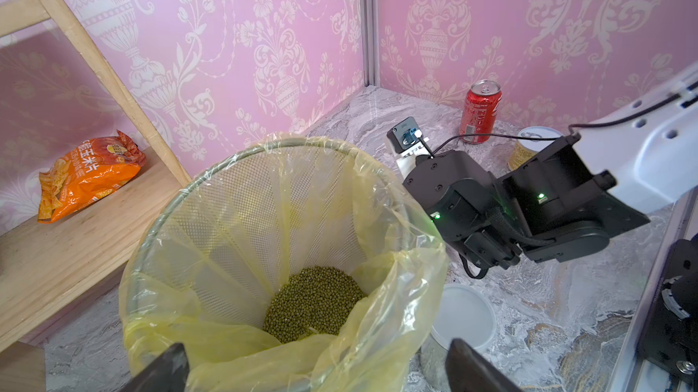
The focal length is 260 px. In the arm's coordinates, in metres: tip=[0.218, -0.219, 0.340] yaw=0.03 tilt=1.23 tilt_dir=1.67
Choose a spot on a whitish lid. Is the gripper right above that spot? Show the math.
Whitish lid: at (464, 318)
Spot straight below the gripper: (340, 390)
Offset right in the image ≈ 0.102 m
Offset up in the image ≈ 0.061 m
Image right, in the arm's axes = (cos(yaw), sin(yaw)) = (cos(0.03), sin(0.03)) = (1.000, 0.030)
Image up, in the arm's axes = (-sin(yaw), cos(yaw)) = (-0.030, 1.000)
Move = offset right * image right + offset up * image up = 0.102 * (1.000, 0.030) + 0.061 * (-0.030, 1.000) = (0.100, 0.064) m
Goal = tip + move = (0.218, -0.219) + (0.100, 0.064) = (0.318, -0.155) m
Distance to move = sqrt(0.100^2 + 0.064^2) = 0.119 m
Lined up (within 0.02 m)? 0.119 >= 0.02, so no
